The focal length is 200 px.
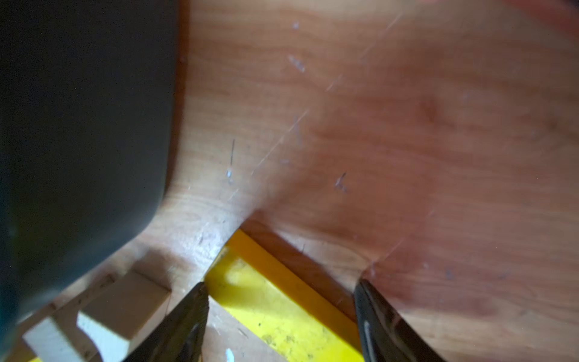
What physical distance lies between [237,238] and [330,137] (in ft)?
0.200

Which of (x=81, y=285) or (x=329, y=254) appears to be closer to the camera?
(x=329, y=254)

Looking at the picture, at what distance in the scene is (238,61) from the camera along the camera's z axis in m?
0.087

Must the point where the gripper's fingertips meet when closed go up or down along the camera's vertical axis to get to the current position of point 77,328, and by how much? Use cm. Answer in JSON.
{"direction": "down", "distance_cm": 2.4}

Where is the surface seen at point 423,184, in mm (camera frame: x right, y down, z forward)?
(56, 3, 82)

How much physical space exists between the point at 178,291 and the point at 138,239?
3.7 centimetres

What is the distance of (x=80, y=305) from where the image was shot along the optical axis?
11.1 centimetres

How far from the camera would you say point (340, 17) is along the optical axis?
7.6cm

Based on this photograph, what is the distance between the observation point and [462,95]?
2.89 inches

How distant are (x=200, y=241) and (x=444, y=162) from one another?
11.9 centimetres

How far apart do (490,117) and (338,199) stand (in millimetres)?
61

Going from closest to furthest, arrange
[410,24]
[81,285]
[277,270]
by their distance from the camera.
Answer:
[410,24]
[277,270]
[81,285]

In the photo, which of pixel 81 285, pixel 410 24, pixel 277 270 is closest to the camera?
pixel 410 24

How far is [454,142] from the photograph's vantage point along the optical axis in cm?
7.7

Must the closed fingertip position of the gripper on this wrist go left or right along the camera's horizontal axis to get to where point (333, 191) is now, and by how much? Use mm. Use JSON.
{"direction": "right", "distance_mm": 21}

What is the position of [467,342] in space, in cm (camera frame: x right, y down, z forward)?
(8.3, 7.0, 9.2)

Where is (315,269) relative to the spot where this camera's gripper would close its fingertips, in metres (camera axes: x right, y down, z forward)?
(0.015, -0.009, 0.004)

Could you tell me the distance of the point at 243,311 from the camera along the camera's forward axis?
94mm

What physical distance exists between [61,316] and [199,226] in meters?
0.083

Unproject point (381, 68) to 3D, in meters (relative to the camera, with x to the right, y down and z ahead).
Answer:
(0.037, -0.038, 0.077)

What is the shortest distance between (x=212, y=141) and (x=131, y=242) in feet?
0.263

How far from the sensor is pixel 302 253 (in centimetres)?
9.9

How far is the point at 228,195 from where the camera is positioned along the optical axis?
0.101m

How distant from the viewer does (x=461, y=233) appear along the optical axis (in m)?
0.083

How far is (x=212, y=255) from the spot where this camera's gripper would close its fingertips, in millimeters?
44

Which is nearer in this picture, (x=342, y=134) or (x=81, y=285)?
(x=342, y=134)
